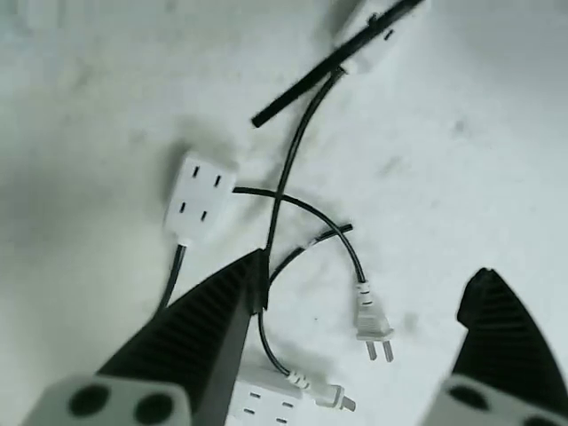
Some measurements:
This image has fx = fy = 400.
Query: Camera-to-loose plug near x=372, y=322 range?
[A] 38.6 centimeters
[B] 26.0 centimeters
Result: [B] 26.0 centimeters
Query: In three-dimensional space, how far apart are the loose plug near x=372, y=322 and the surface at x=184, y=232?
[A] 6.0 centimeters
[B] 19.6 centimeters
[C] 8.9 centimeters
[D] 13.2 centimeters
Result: [D] 13.2 centimeters
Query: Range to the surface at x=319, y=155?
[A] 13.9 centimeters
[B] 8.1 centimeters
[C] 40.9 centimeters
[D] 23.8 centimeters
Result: [D] 23.8 centimeters
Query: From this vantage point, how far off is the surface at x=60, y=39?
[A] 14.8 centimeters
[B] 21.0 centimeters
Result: [B] 21.0 centimeters
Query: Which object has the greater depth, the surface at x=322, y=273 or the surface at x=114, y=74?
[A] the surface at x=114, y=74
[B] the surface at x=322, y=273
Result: [B] the surface at x=322, y=273
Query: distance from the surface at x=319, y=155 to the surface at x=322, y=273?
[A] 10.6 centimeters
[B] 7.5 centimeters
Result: [B] 7.5 centimeters
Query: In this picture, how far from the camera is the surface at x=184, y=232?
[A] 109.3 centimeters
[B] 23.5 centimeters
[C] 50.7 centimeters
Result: [B] 23.5 centimeters
